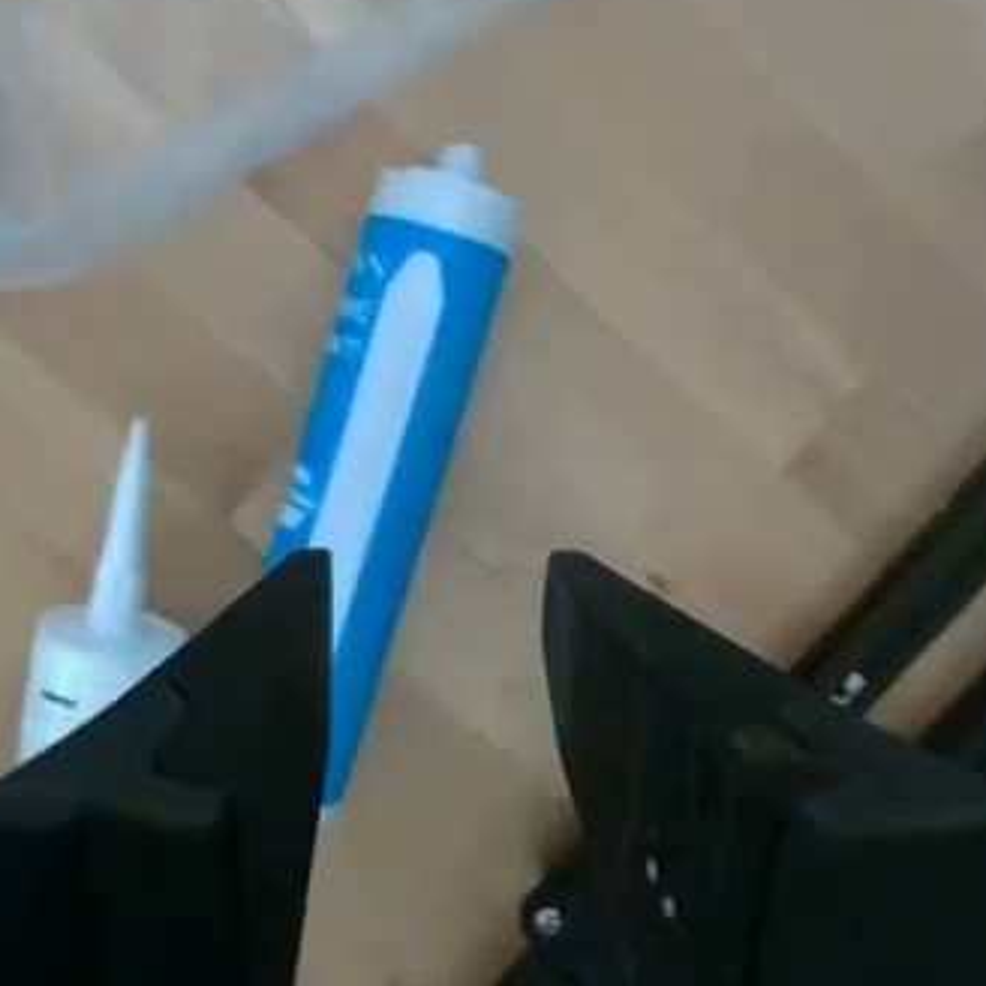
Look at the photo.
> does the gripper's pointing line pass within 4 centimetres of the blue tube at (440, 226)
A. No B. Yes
B
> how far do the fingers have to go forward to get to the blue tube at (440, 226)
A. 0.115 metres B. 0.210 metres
B
